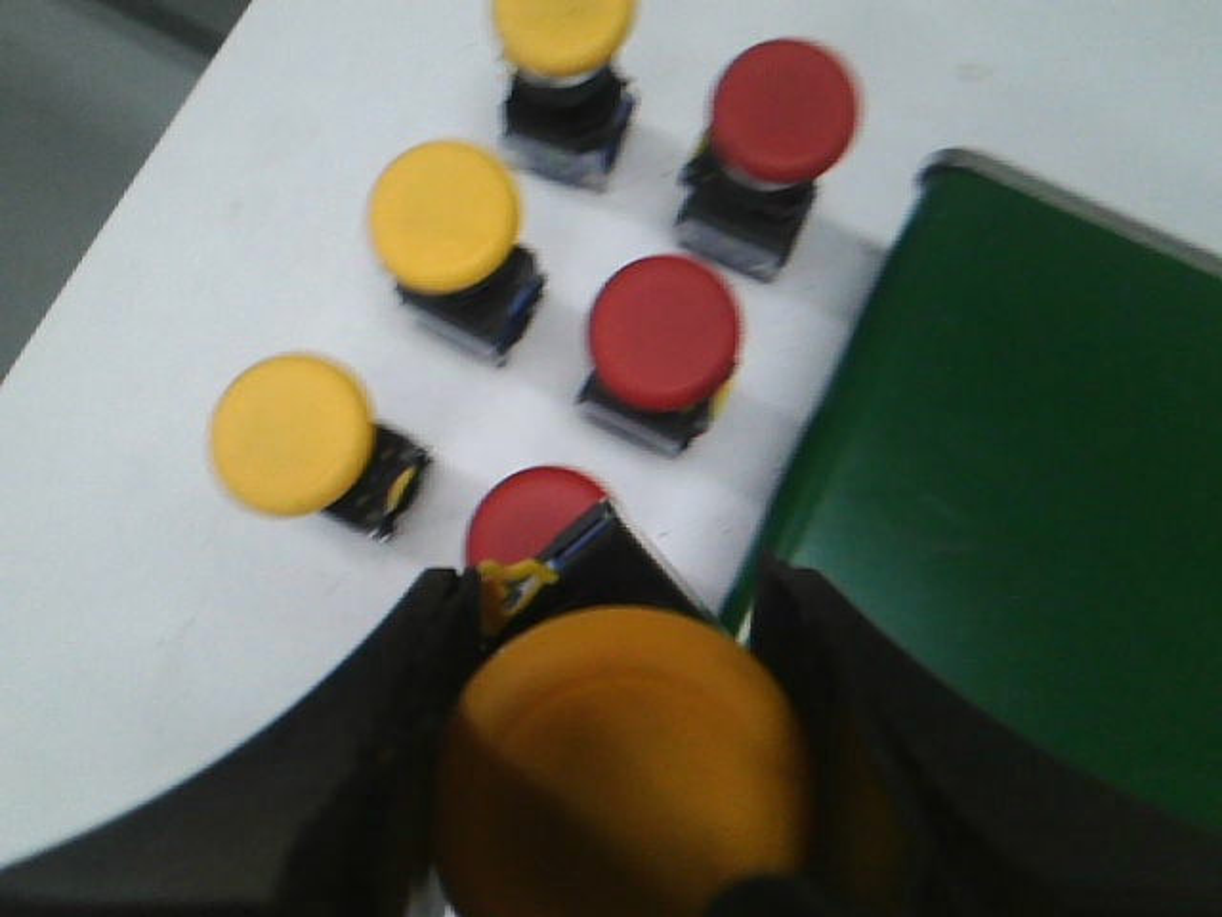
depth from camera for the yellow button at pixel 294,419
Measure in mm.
About 222 mm.
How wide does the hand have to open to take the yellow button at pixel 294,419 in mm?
About 37 mm.
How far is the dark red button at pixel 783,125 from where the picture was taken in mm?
About 235 mm.
